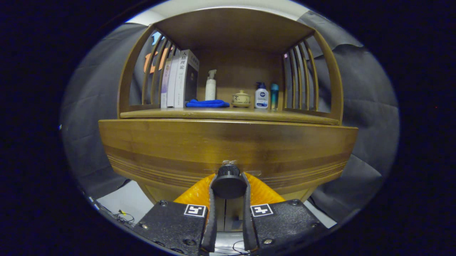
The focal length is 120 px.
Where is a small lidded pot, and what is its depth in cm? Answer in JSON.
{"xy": [241, 98], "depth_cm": 42.3}
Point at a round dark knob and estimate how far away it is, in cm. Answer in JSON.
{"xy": [228, 183], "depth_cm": 10.3}
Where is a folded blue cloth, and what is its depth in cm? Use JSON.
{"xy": [207, 103], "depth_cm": 34.5}
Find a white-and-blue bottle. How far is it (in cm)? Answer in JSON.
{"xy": [261, 96], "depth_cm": 45.5}
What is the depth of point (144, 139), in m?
0.15
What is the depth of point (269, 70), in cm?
46.6
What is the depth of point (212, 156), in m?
0.16
